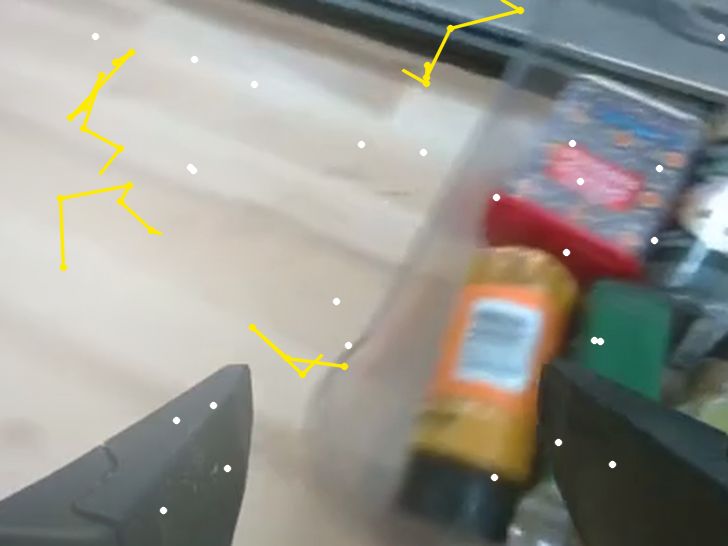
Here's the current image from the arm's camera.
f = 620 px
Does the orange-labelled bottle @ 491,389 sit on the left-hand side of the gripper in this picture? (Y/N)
N.

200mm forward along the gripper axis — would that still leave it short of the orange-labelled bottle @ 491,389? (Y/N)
N.

